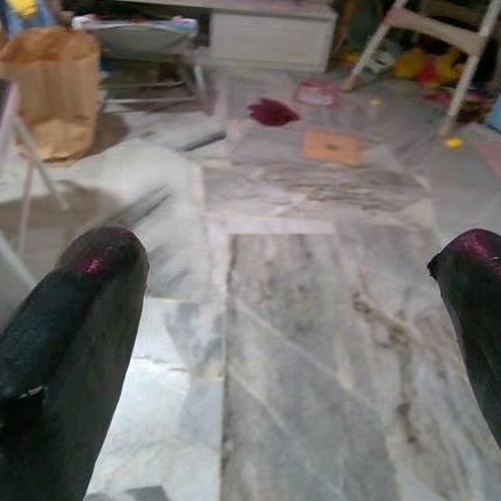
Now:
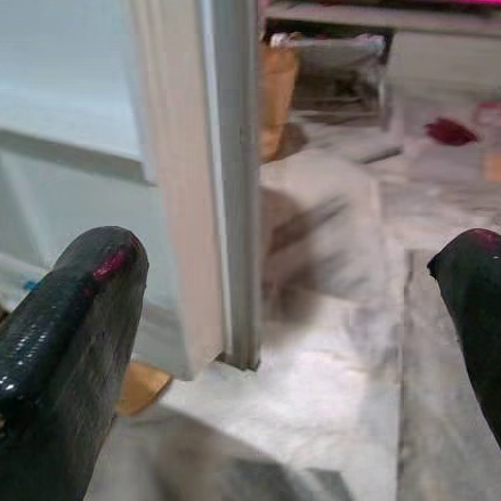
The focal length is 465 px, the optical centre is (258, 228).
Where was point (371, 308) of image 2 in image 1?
[193, 302]
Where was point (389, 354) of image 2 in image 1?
[213, 347]
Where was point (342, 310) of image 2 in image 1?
[163, 309]
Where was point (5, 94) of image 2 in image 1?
out of view
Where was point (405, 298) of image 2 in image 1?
[228, 285]
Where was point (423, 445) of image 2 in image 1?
[246, 434]
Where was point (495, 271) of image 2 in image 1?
on the gripper
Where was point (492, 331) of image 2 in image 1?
on the gripper
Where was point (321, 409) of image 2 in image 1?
[140, 420]
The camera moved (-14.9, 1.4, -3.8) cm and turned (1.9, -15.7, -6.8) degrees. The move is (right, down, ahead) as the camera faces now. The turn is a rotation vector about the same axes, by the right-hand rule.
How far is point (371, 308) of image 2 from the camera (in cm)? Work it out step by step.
Same point in image 1: (193, 302)
Lens distortion: small
Corrected for the turn = (193, 302) rotated by (-1.9, 15.7, 6.8) degrees = (312, 317)
Parallax in x = 312 - 371 = -59 px
Pixels from centre = 312 - 258 = 54 px
Depth = (focal length * move right - pixels from centre * move ahead) / parallax = (465 * (-14.9) - 54 * (-3.8)) / (-59) = (-6928.5 - (-205.2)) / (-59) = -6723.3 / (-59) = 114.0 cm
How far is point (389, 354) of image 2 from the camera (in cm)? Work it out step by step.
Same point in image 1: (213, 347)
Lens distortion: small
Corrected for the turn = (213, 347) rotated by (-1.9, 15.7, 6.8) degrees = (326, 366)
Parallax in x = 326 - 389 = -63 px
Pixels from centre = 326 - 258 = 68 px
Depth = (focal length * move right - pixels from centre * move ahead) / parallax = (465 * (-14.9) - 68 * (-3.8)) / (-63) = (-6928.5 - (-258.4)) / (-63) = -6670.1 / (-63) = 105.9 cm
